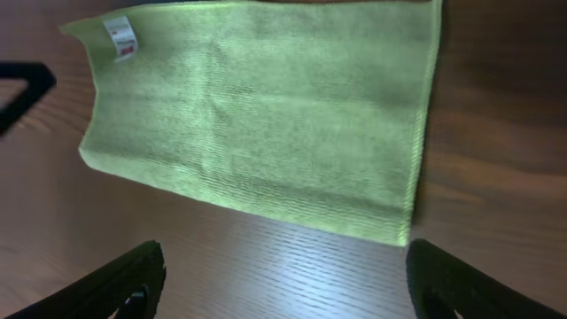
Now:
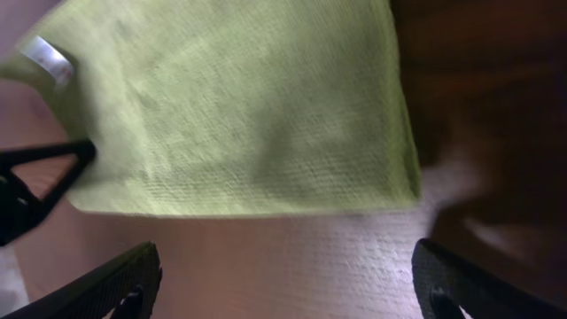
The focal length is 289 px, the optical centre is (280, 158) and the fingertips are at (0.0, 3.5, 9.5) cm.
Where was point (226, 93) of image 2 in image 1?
[299, 142]
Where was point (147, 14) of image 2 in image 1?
[249, 58]
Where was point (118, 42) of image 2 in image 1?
[212, 62]
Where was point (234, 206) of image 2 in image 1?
[287, 217]
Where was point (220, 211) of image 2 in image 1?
[271, 216]
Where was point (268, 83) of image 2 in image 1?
[334, 149]
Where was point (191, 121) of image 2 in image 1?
[262, 148]
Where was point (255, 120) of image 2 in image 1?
[318, 168]
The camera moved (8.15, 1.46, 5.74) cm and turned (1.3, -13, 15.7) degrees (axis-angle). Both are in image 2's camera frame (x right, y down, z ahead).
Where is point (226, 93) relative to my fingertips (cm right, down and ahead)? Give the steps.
Match in image 1: (299, 142)
Lens distortion: small
With the camera's turn undone = (299, 142) rotated by (-1.3, 13, -15.7) degrees = (362, 134)
Parallax in x = 362 - 226 = 136 px
Pixels from centre = 362 - 280 = 82 px
Depth = (focal length * move right - pixels from centre * move ahead) / parallax = (289 * 8.15 - 82 * 5.74) / 136 = (2355.35 - 470.68) / 136 = 1884.67 / 136 = 13.9 cm
Right of the camera = (x - centre x) * depth / focal length = (226 - 280) * 13.9 / 289 = -2.6 cm
Down from the camera = (y - centre y) * depth / focal length = (93 - 158) * 13.9 / 289 = -3.1 cm
Offset = (right, down, depth) - fingertips = (-2.6, -3.1, 13.9) - (0.0, 3.5, 9.5) = (-2.6, -6.6, 4.4) cm
Would the fingertips close on that exact spot? no
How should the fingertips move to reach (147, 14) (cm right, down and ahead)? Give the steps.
Match in image 1: (249, 58)
Lens distortion: small
With the camera's turn undone = (249, 58) rotated by (-1.3, 13, -15.7) degrees = (289, 69)
Parallax in x = 289 - 147 = 142 px
Pixels from centre = 289 - 280 = 9 px
Depth = (focal length * move right - pixels from centre * move ahead) / parallax = (289 * 8.15 - 9 * 5.74) / 142 = (2355.35 - 51.66) / 142 = 2303.69 / 142 = 16.2 cm
Right of the camera = (x - centre x) * depth / focal length = (147 - 280) * 16.2 / 289 = -7.5 cm
Down from the camera = (y - centre y) * depth / focal length = (14 - 158) * 16.2 / 289 = -8.1 cm
Offset = (right, down, depth) - fingertips = (-7.5, -8.1, 16.2) - (0.0, 3.5, 9.5) = (-7.5, -11.6, 6.7) cm
Would the fingertips close on that exact spot? no
